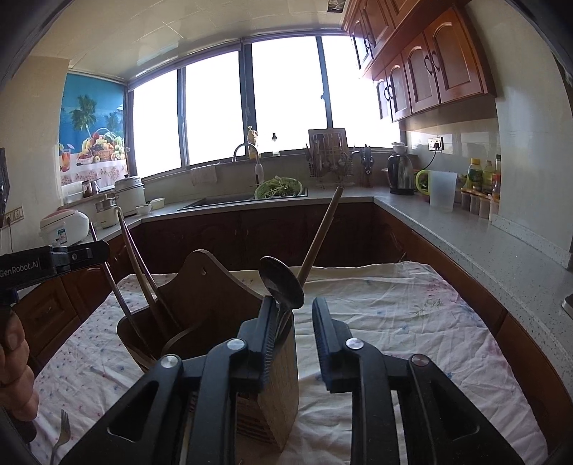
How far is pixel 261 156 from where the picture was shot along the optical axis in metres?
1.611

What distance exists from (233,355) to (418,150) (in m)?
1.853

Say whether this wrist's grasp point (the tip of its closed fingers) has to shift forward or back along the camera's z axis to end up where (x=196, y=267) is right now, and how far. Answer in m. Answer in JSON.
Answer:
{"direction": "forward", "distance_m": 0.034}

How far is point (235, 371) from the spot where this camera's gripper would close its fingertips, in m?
0.066

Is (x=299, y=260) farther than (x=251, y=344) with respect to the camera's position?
Yes

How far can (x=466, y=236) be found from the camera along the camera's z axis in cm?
46.0

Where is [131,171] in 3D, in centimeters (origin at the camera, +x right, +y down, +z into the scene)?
(-166.1, -77.4, 177.0)

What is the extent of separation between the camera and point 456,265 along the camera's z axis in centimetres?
40.5

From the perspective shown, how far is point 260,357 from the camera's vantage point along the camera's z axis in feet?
0.235

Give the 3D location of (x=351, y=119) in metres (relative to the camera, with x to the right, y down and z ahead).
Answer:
(0.507, -1.047, 1.572)

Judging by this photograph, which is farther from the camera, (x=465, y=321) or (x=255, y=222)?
(x=255, y=222)

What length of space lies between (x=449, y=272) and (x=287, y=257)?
2.942 ft

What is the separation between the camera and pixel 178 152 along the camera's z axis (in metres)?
1.750

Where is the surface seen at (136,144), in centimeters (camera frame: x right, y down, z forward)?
(-162.2, -106.2, 171.1)

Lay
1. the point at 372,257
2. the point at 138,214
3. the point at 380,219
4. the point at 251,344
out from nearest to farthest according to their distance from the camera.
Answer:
the point at 251,344, the point at 380,219, the point at 372,257, the point at 138,214

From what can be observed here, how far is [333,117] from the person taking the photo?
5.189 ft

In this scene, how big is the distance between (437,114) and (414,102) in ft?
0.470

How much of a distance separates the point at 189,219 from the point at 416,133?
5.771 feet

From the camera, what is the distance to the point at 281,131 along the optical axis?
164.2cm

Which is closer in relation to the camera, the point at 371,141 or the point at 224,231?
the point at 224,231

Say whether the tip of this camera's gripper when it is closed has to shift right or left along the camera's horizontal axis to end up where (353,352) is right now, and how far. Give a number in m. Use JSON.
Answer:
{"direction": "right", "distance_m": 0.022}

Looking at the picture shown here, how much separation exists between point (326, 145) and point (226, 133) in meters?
0.926

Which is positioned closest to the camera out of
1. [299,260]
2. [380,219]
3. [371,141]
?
[380,219]

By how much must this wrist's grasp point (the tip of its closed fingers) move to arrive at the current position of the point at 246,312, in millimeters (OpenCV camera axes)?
(-34, 14, 29)

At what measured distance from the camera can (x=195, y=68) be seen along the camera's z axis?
145.1 cm

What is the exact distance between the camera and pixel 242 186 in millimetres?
1624

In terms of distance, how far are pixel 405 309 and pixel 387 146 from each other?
1.698 metres
